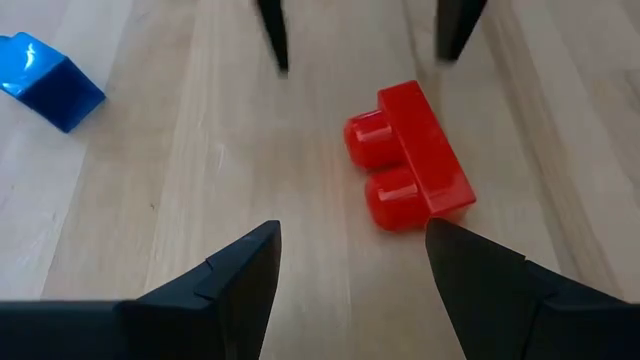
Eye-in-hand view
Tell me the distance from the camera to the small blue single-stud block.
162 mm

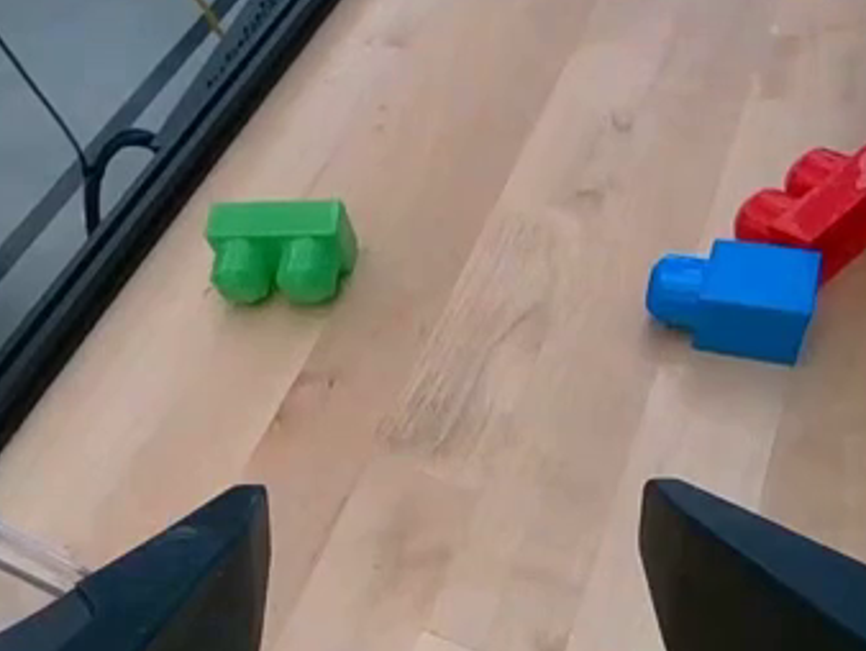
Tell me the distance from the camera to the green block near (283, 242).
373 mm

